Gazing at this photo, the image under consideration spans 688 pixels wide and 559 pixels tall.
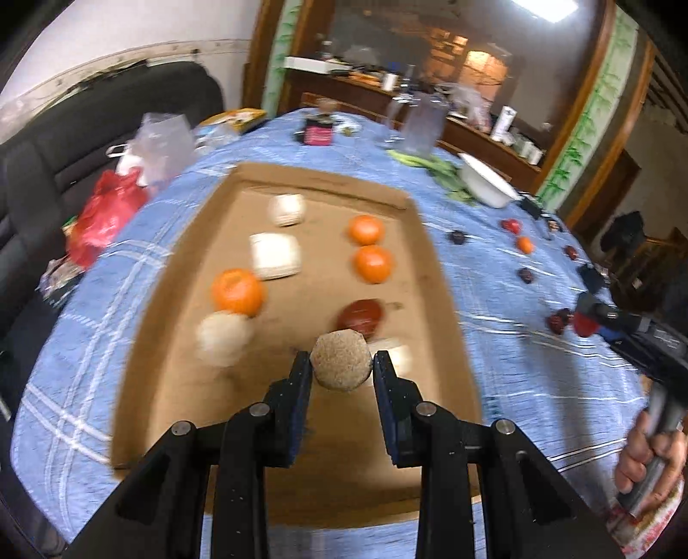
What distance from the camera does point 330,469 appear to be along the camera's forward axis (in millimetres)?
128

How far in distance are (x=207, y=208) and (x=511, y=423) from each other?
0.245 metres

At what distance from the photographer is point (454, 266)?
0.937 ft

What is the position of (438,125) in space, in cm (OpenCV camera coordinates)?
(18.5, -31.7, 41.4)

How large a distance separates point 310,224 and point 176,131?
59.4 centimetres

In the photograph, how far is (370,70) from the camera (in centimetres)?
91.2

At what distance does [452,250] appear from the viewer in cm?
30.7

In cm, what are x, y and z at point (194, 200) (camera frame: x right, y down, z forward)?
(-15.7, -9.4, 23.6)

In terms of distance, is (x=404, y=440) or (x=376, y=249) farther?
(x=376, y=249)

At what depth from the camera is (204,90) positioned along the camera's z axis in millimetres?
798

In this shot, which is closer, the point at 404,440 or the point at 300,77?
the point at 404,440

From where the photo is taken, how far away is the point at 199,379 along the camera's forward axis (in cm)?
14.1

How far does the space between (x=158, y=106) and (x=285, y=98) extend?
0.623 m

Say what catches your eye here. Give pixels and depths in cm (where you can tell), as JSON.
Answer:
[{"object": "dark red fruit", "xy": [360, 316], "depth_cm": 17.4}, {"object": "red plastic bag", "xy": [108, 211]}, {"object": "cardboard tray", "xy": [142, 327], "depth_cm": 11.9}, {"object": "clear jug", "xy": [419, 125]}]

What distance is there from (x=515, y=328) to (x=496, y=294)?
0.161ft

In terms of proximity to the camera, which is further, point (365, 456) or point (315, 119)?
point (315, 119)

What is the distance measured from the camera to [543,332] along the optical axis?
0.852 feet

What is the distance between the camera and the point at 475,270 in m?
0.294
